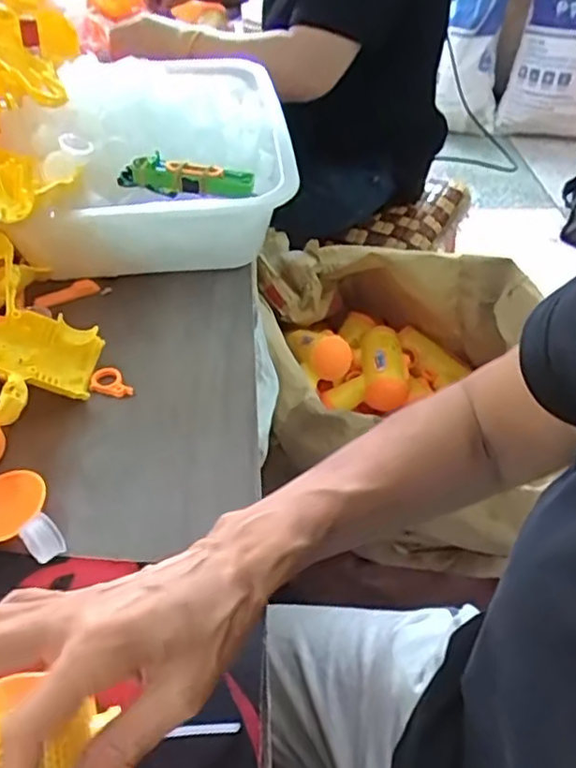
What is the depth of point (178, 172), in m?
0.591
